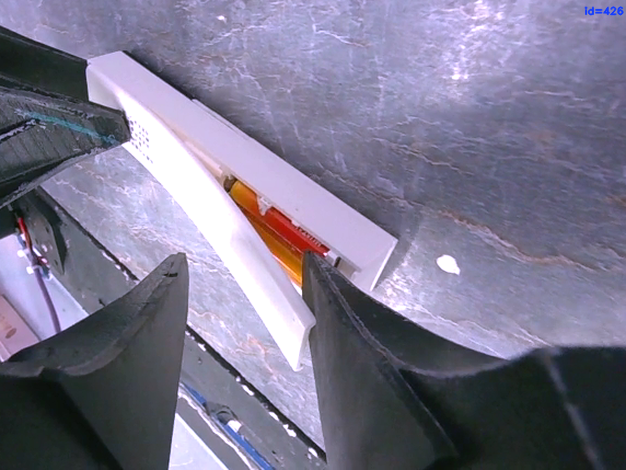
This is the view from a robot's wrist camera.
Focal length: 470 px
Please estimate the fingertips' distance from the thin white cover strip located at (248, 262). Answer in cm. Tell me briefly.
Measured from the fingertips, the thin white cover strip located at (248, 262) is 0.2 centimeters away.
